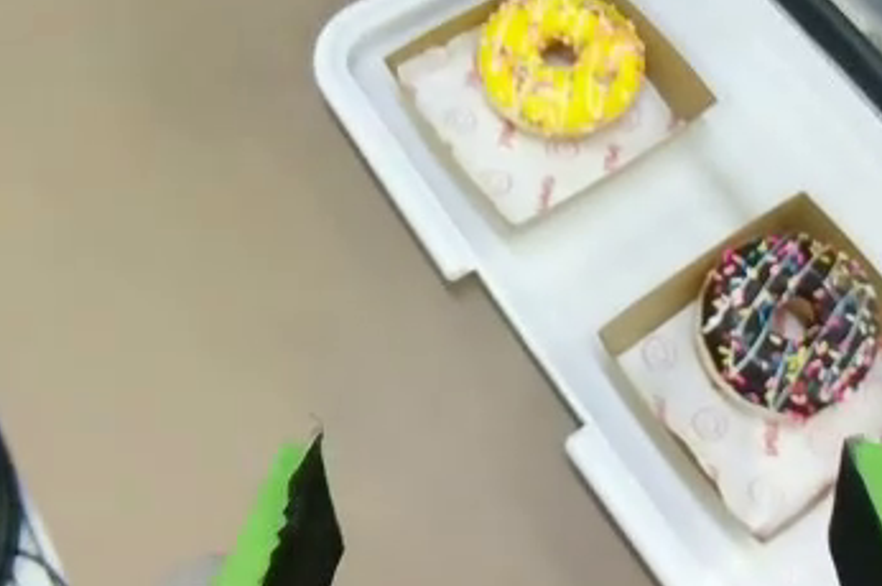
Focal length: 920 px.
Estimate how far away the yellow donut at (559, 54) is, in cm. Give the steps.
True size: about 9.3 cm
Opposite edges: (477, 61), (643, 61)
Size in the image = 643 - 477 = 166 px
Depth = focal length * true size / size in the image = 920 * 9.3 / 166 = 51.5 cm
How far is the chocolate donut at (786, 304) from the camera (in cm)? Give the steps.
True size: about 9.2 cm
Opposite edges: (788, 235), (788, 416)
Size in the image = 416 - 235 = 181 px
Depth = focal length * true size / size in the image = 920 * 9.2 / 181 = 46.8 cm
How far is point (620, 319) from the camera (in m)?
0.448
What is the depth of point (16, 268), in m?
0.468
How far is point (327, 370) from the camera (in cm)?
45.9
